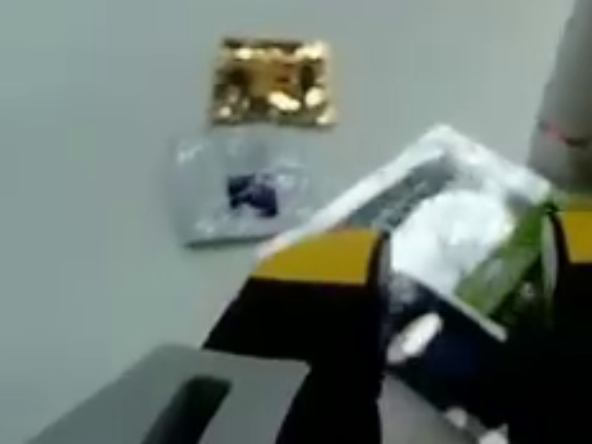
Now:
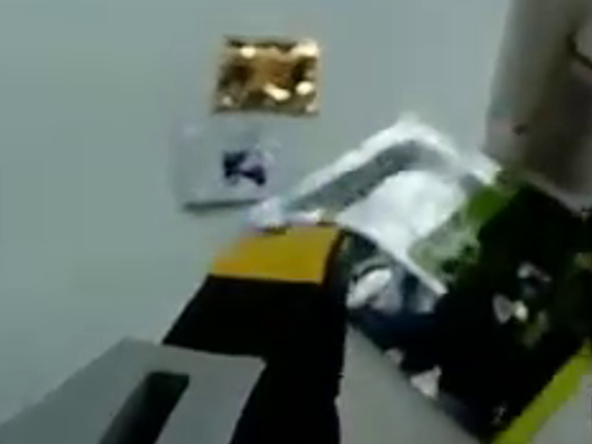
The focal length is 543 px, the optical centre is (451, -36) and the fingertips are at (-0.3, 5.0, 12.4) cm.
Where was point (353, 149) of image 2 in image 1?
[377, 169]
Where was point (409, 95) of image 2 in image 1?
[437, 105]
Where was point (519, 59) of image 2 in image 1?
[582, 62]
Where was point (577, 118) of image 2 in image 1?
out of view
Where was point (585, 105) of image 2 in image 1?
out of view
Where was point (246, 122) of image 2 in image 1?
[250, 137]
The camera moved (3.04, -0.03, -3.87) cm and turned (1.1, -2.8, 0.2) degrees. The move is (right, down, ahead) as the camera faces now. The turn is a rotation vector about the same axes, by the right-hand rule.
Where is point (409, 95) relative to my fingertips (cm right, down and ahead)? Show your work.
In image 1: (437, 105)
Lens distortion: small
With the camera's turn undone = (437, 105) rotated by (-1.1, 2.8, -0.2) degrees = (464, 116)
Disparity in x = 464 - 409 = 55 px
Pixels from centre = 464 - 451 = 13 px
Depth = (focal length * move right - pixels from centre * move ahead) / disparity = (543 * 3.04 - 13 * (-3.87)) / 55 = (1650.72 - (-50.31)) / 55 = 1701.03 / 55 = 30.9 cm
Right of the camera = (x - centre x) * depth / focal length = (409 - 451) * 30.9 / 543 = -2.4 cm
Down from the camera = (y - centre y) * depth / focal length = (95 - (-36)) * 30.9 / 543 = 7.5 cm
Offset = (right, down, depth) - fingertips = (-2.4, 7.5, 30.9) - (-0.3, 5.0, 12.4) = (-2.1, 2.5, 18.5) cm
Between the fingers? no
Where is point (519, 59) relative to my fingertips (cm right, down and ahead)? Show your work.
In image 1: (582, 62)
Lens distortion: small
With the camera's turn undone = (582, 62) rotated by (-1.1, 2.8, -0.2) degrees = (611, 74)
Disparity in x = 611 - 519 = 92 px
Pixels from centre = 611 - 451 = 160 px
Depth = (focal length * move right - pixels from centre * move ahead) / disparity = (543 * 3.04 - 160 * (-3.87)) / 92 = (1650.72 - (-619.2)) / 92 = 2269.92 / 92 = 24.7 cm
Right of the camera = (x - centre x) * depth / focal length = (519 - 451) * 24.7 / 543 = 3.1 cm
Down from the camera = (y - centre y) * depth / focal length = (59 - (-36)) * 24.7 / 543 = 4.3 cm
Offset = (right, down, depth) - fingertips = (3.1, 4.3, 24.7) - (-0.3, 5.0, 12.4) = (3.4, -0.7, 12.3) cm
Between the fingers? no
